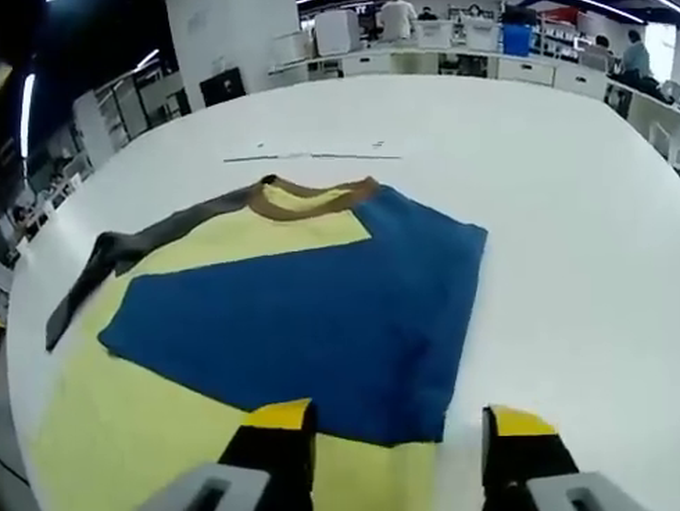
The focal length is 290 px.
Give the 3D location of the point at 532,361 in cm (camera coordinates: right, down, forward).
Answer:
(9.7, 5.5, 12.0)

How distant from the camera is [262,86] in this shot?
2.42 meters

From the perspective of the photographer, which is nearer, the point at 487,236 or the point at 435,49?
the point at 487,236

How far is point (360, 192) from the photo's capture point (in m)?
0.26

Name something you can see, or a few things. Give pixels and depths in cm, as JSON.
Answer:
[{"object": "brown collar", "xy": [310, 196], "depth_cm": 27.5}]

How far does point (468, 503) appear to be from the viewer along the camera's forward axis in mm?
79

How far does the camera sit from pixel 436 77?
644mm

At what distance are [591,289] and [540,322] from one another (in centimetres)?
5.3

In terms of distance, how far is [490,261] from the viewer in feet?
0.58

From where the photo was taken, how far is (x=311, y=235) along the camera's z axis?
0.746 ft

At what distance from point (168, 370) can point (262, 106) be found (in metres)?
0.71

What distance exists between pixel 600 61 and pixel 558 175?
12.731 ft

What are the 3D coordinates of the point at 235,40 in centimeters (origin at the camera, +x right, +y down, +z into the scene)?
(-106.9, -195.6, 204.2)

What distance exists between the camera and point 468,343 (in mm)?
140

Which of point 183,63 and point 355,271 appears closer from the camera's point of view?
point 355,271

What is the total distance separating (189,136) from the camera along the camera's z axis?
67.6 centimetres

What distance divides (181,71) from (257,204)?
338.5 centimetres

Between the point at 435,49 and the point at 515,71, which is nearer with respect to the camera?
the point at 515,71
